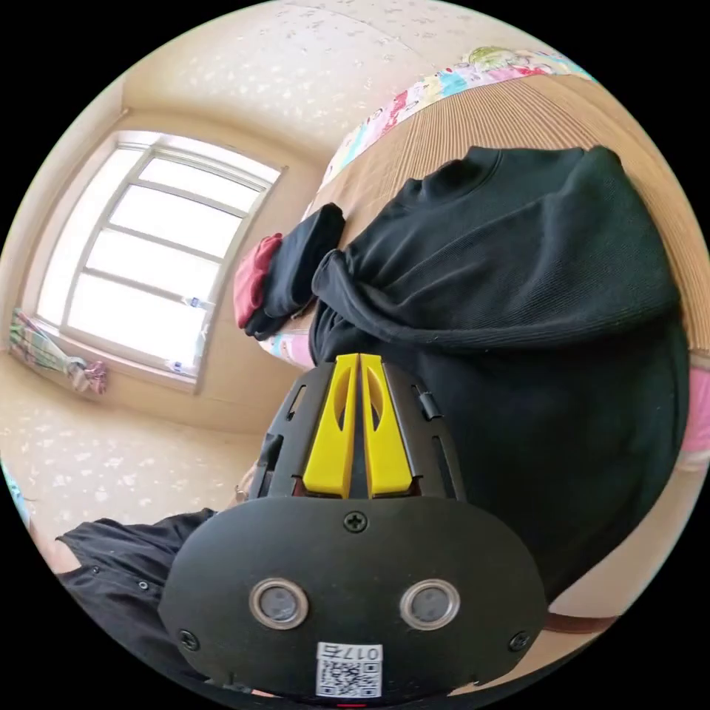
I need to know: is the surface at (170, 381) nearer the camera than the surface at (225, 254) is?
yes
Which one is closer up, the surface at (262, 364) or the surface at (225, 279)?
surface at (225, 279)
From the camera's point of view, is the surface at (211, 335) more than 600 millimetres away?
yes
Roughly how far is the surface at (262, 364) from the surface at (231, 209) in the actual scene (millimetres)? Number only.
1292
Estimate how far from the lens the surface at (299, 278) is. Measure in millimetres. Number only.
438
